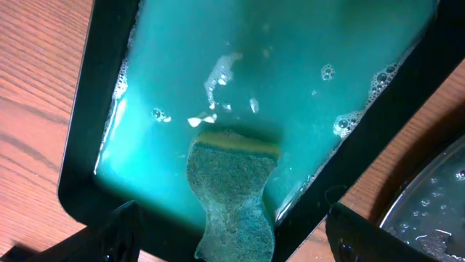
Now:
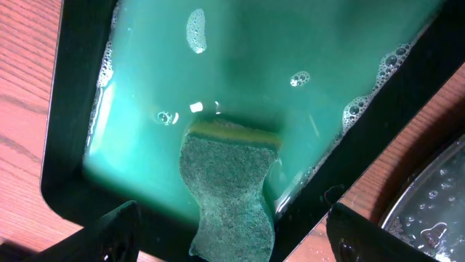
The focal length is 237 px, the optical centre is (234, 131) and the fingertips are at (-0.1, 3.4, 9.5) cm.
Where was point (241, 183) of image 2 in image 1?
[243, 190]
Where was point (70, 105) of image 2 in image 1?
[88, 115]
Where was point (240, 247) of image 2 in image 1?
[242, 252]
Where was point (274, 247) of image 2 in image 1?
[274, 251]
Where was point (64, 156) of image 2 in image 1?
[80, 162]
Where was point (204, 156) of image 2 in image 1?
[209, 165]
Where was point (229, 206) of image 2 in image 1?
[232, 212]
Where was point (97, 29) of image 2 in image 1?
[115, 49]
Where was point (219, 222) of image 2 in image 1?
[223, 227]
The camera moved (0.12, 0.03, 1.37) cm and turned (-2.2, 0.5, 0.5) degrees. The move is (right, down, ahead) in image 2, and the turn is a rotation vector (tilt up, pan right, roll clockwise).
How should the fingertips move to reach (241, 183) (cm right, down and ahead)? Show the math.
Match in image 1: (243, 190)
Lens distortion: small
Corrected for the turn = (243, 190) rotated by (2.2, -0.5, -0.5) degrees = (241, 180)
Parallax in y = 180 - 183 = -3 px, too small to triangulate
Depth ≈ 16.3 cm
Right of the camera = (x - centre x) × depth / focal length = (241 - 234) × 16.3 / 237 = 0.5 cm
Down from the camera = (y - centre y) × depth / focal length = (183 - 131) × 16.3 / 237 = 3.6 cm
From the fingertips = (right, down, depth) - fingertips = (0.5, 3.6, 16.3) - (-0.1, 3.4, 9.5) = (0.6, 0.2, 6.8) cm
Between the fingers? no
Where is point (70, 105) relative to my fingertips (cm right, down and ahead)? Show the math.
Match in image 1: (88, 115)
Lens distortion: small, but the point shifts too little to triangulate reliably
Depth ≈ 16.0 cm
Right of the camera ≈ -11.3 cm
Down from the camera ≈ -1.8 cm
From the fingertips = (right, down, depth) - fingertips = (-11.3, -1.8, 16.0) - (-0.1, 3.4, 9.5) = (-11.2, -5.2, 6.5) cm
Between the fingers? no
